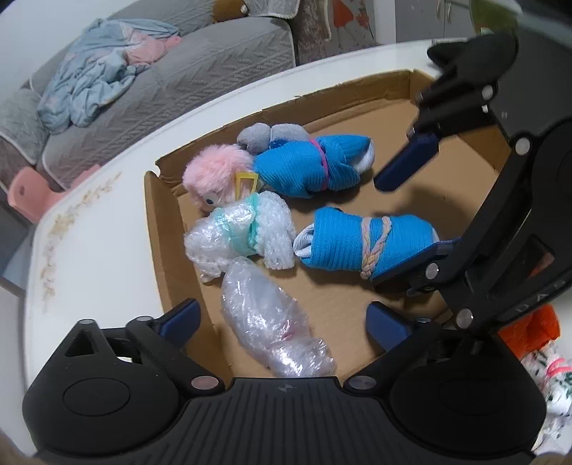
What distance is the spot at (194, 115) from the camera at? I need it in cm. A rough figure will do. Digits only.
36
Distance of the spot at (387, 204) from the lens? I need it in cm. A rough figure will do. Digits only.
21
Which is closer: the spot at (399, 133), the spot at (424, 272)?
spot at (424, 272)
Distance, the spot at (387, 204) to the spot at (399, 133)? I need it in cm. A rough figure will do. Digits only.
10
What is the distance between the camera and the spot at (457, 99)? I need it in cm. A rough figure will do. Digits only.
10
